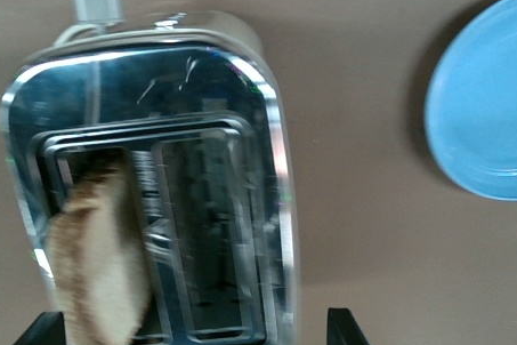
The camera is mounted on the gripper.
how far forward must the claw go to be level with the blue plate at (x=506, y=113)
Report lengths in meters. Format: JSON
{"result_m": 0.252}
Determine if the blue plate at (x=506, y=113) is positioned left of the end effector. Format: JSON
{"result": false}
